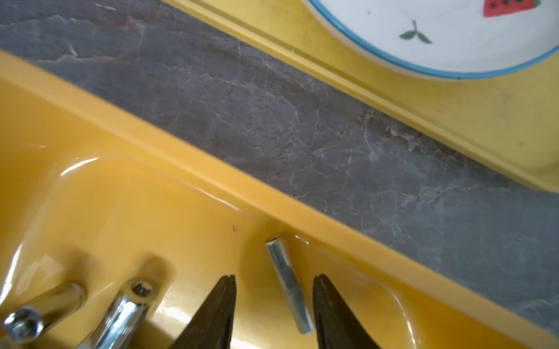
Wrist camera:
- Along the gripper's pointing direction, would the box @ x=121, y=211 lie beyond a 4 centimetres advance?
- No.
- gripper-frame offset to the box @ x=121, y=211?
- Left: 82 millimetres, then up: 24 millimetres, then forward: 22 millimetres.
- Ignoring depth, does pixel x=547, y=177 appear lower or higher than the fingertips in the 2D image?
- Higher.
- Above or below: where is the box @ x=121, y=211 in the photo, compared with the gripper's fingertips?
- Above.
